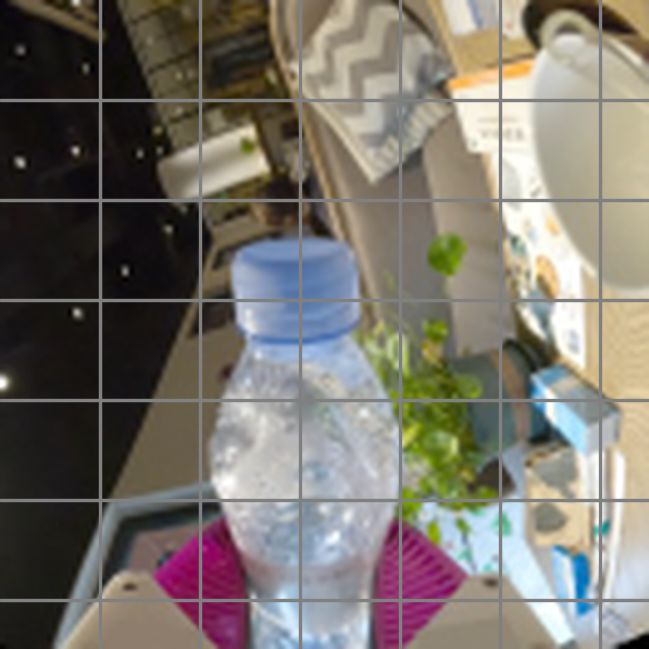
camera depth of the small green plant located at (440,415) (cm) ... 45
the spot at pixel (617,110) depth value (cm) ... 12
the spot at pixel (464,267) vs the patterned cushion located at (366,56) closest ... patterned cushion located at (366,56)
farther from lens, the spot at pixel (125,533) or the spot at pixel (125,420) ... spot at pixel (125,420)
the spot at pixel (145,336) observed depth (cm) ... 410
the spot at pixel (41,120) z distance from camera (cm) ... 315
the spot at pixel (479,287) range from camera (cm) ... 122
